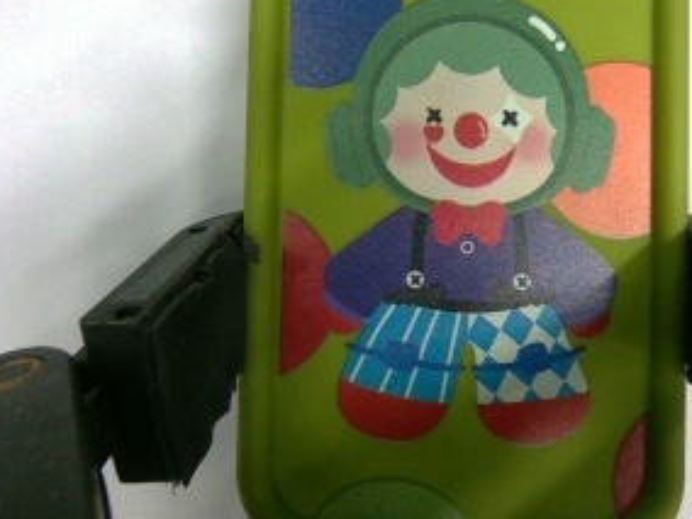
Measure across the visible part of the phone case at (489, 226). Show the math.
Real size ≈ 6.8 cm
Opposite edges: (247, 226), (683, 226)
Size in pixels = 683 − 247 = 436 px
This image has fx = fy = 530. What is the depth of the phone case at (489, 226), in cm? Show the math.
Distance = focal length × real size / size in pixels = 530 × 6.8 / 436 = 8.3 cm
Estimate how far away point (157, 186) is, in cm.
11.6
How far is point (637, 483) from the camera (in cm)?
8.3
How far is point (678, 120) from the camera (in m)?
0.082
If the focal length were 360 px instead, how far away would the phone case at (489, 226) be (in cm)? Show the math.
Distance = focal length × real size / size in pixels = 360 × 6.8 / 436 = 5.6 cm
